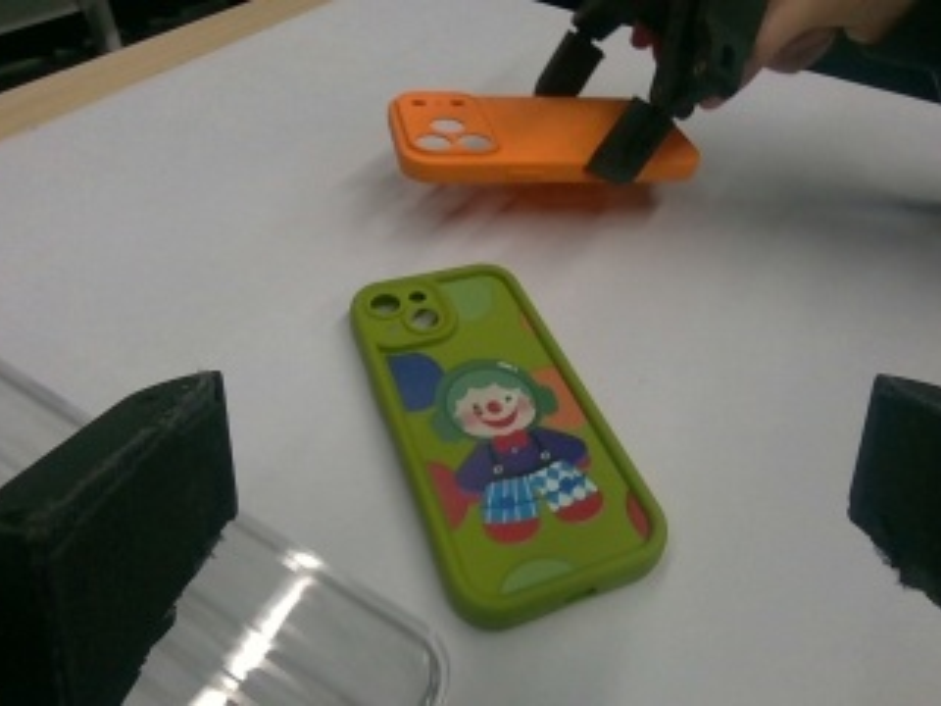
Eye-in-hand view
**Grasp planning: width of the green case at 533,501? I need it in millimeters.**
75 millimeters

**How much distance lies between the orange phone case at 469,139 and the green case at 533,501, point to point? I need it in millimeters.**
177 millimeters

